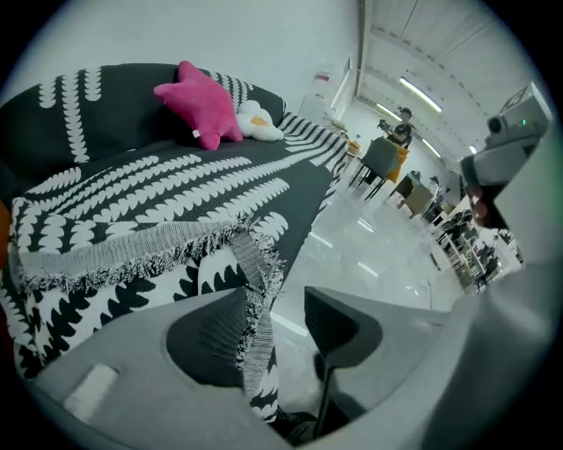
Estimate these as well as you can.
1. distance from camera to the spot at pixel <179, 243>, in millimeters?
The depth is 133 mm.
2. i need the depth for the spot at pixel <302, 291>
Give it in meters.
Its depth is about 0.57 m.
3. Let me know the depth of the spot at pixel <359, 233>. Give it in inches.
About 43 in.
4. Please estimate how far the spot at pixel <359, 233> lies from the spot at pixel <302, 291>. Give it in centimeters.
About 83 cm apart.
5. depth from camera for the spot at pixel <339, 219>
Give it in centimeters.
The depth is 110 cm.
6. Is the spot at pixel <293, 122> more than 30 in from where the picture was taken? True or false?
True
